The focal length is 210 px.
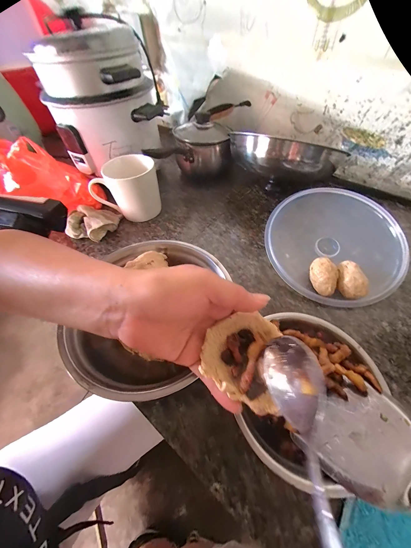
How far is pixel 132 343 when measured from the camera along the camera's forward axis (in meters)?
0.157

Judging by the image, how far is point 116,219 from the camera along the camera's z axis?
1.422 feet

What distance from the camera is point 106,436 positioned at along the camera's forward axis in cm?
35.4

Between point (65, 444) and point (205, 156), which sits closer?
point (65, 444)

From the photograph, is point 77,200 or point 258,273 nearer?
point 258,273

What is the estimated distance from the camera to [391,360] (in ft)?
0.841

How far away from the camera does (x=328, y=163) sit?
1.219ft

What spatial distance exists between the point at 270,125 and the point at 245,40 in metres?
0.164

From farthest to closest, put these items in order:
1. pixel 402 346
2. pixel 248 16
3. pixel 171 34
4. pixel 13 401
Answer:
pixel 13 401 → pixel 171 34 → pixel 248 16 → pixel 402 346

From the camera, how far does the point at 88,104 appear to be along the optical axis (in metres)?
0.346

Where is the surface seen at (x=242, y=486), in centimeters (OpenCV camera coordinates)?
(3.5, 19.9, 19.4)

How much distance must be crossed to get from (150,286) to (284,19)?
570mm

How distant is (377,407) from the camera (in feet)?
0.601

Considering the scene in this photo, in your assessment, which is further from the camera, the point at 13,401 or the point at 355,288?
the point at 13,401

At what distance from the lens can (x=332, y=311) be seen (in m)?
0.303

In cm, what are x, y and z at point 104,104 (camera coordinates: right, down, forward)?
(-17.7, -29.7, 36.4)

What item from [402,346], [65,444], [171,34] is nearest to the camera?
[402,346]

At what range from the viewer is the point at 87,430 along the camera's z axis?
358mm

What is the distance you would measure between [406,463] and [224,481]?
0.490 ft

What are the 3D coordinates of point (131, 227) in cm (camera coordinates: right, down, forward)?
(-15.0, -9.4, 42.3)

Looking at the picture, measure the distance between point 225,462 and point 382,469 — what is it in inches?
5.11

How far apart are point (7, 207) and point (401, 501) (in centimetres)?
41.3

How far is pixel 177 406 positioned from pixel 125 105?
503mm
